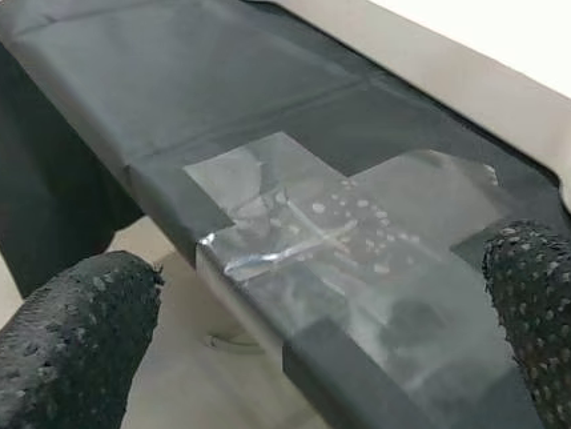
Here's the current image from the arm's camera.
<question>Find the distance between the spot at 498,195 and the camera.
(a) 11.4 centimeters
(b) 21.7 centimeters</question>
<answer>b</answer>
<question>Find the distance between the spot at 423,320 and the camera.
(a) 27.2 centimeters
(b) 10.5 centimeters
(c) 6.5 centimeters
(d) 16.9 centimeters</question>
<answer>d</answer>
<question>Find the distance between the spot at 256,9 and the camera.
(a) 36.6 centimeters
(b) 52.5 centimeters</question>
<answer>a</answer>
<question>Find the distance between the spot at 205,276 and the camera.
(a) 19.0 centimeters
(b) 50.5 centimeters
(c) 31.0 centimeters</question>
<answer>a</answer>
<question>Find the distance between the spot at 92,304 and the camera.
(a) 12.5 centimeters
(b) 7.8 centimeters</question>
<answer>b</answer>
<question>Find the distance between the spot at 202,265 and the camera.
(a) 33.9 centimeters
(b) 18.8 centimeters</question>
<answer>b</answer>
